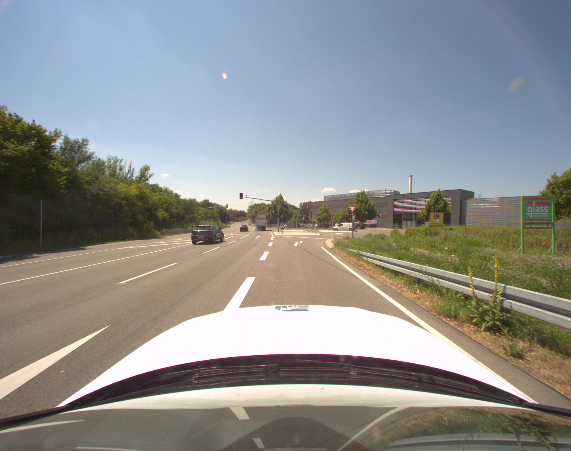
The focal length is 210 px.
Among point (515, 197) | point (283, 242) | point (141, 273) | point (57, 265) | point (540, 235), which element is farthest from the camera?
point (515, 197)

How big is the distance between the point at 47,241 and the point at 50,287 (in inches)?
666

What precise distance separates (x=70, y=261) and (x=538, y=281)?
1610cm

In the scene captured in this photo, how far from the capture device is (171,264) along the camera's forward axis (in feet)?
27.8

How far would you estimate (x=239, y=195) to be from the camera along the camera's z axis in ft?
119

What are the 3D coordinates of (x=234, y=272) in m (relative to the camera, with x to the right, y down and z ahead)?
(-1.79, 1.52, 6.88)

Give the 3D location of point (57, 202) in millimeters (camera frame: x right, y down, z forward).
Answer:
(-19314, -1760, 17775)

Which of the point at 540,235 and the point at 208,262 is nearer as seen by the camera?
the point at 208,262

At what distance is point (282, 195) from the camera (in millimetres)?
71869

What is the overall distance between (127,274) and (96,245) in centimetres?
1621

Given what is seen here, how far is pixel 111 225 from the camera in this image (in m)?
25.1

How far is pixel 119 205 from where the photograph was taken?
28.6 m

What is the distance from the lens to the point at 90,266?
8.31 meters

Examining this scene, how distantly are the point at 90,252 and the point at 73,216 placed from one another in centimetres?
1108

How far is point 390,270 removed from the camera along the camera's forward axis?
21.1ft

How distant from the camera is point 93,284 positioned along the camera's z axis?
18.3 feet

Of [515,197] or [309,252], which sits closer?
[309,252]

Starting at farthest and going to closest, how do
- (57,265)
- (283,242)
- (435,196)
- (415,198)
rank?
(415,198) > (435,196) > (283,242) > (57,265)

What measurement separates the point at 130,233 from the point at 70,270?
21689 millimetres

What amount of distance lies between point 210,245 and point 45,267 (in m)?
8.30

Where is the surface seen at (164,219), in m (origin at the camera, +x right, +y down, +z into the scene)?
(-21.33, -0.81, 36.51)

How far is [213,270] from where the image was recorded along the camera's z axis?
23.5 ft
